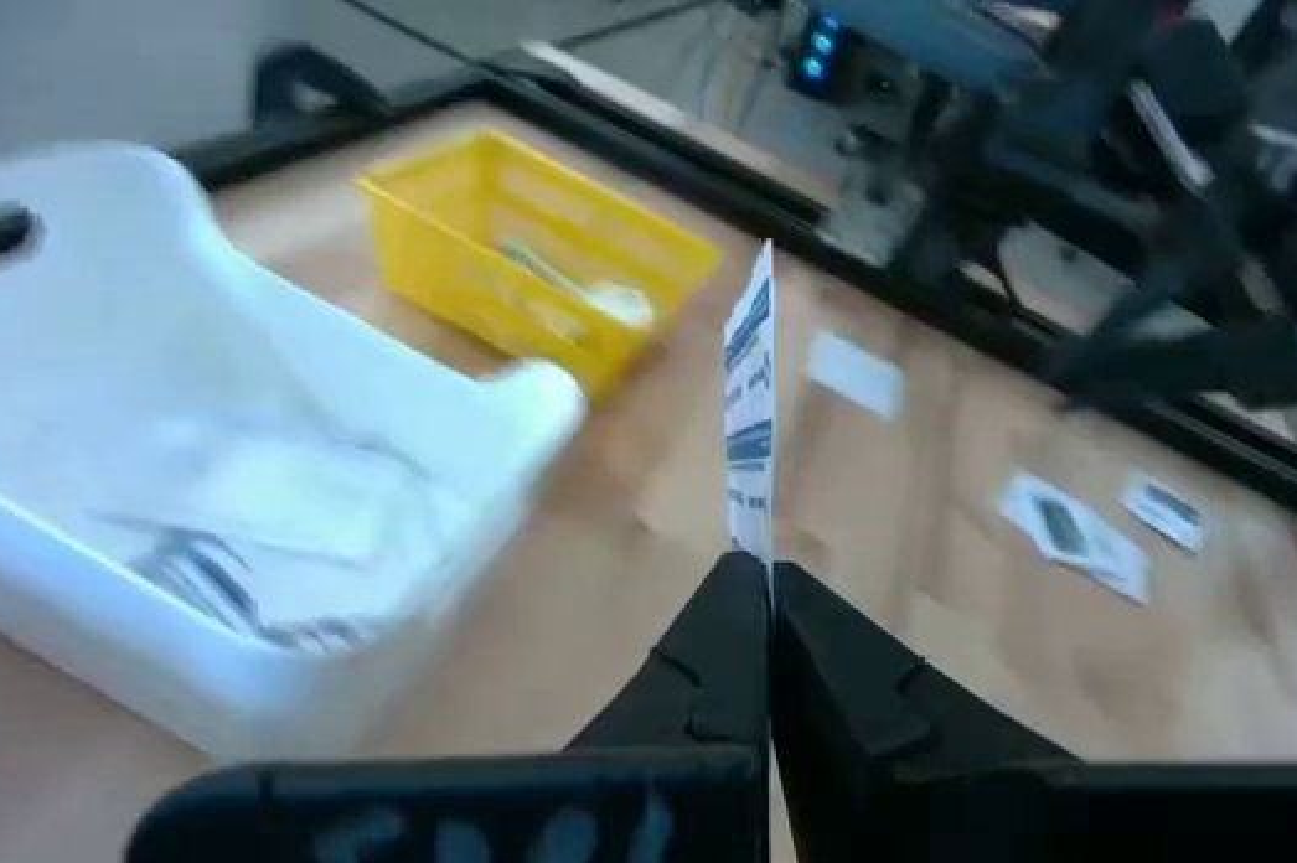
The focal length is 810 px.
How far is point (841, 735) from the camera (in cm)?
6.9
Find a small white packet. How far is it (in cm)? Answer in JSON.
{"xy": [1156, 507], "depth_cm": 51.3}
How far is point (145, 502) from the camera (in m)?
0.27
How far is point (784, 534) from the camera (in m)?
0.38
